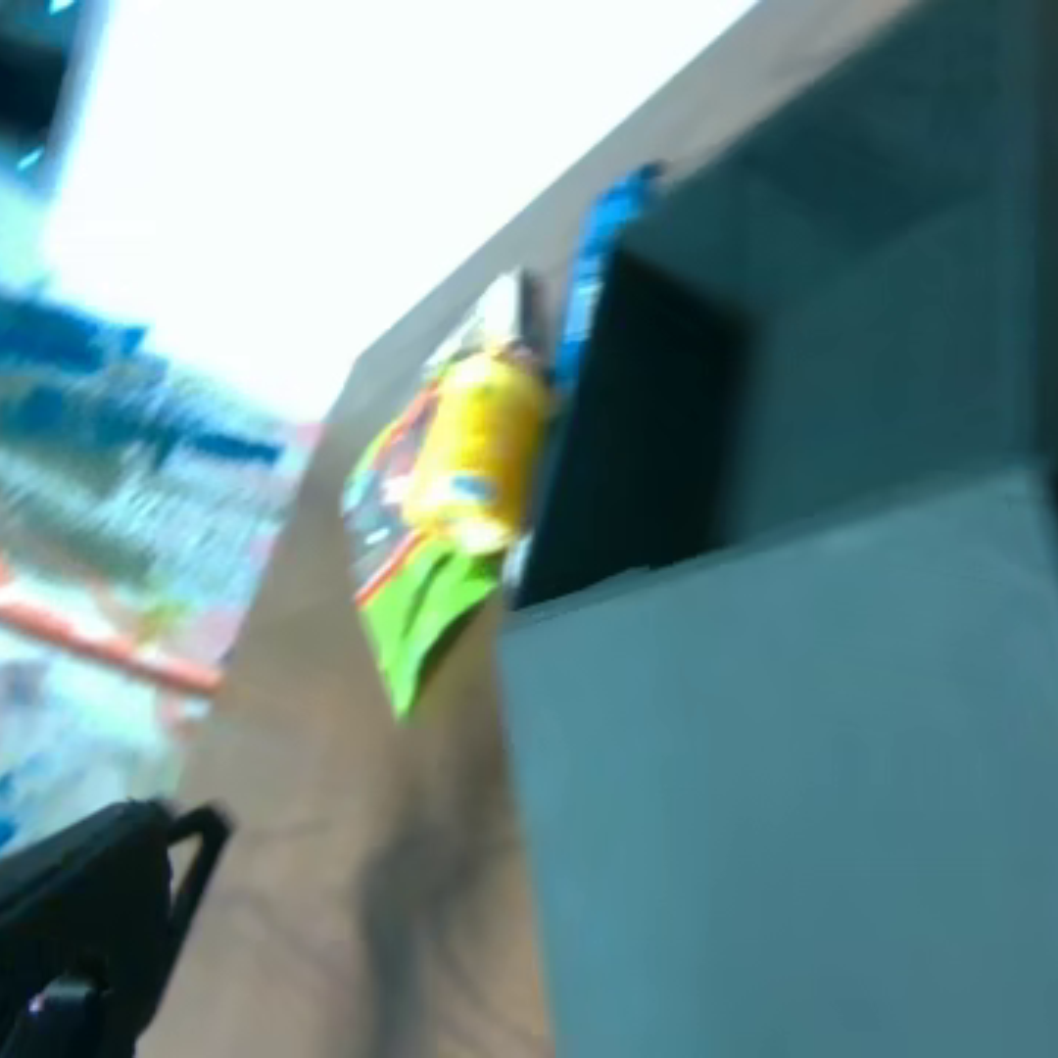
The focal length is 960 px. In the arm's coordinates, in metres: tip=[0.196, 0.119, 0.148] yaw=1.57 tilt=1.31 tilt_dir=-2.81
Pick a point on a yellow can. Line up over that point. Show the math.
Yellow can: at (471, 471)
Spot straight below the gripper: right of the picture
Offset right in the picture: about -0.238 m
Offset up in the picture: about 0.297 m
Picture right, in the arm's axes = (cos(yaw), sin(yaw)) = (cos(1.57), sin(1.57)) = (0.001, 1.000)
Picture up, in the arm's axes = (-sin(yaw), cos(yaw)) = (-1.000, 0.001)
Move = offset right * picture right + offset up * picture up = -0.238 * (0.001, 1.000) + 0.297 * (-1.000, 0.001) = (-0.297, -0.238) m
New position = tip + move = (0.196, 0.119) + (-0.297, -0.238) = (-0.101, -0.119) m
Distance to move = sqrt((-0.297)^2 + (-0.238)^2) = 0.381 m
Lined up before moving (within 0.02 m)? 0.381 >= 0.02, so no
